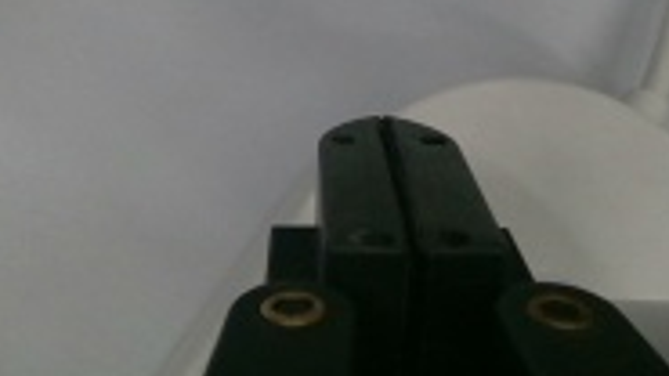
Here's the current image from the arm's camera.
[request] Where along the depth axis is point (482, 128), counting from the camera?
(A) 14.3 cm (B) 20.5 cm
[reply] (A) 14.3 cm
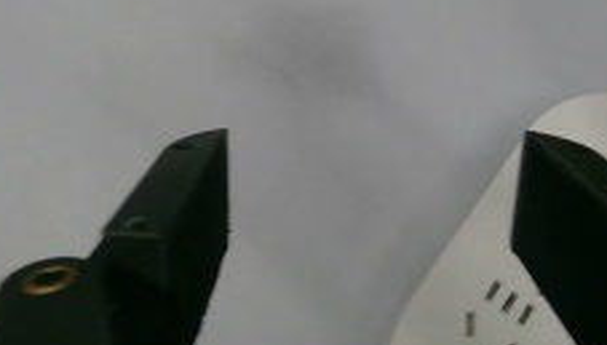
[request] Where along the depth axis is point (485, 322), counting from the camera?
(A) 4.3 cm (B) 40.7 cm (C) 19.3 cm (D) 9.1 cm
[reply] (C) 19.3 cm
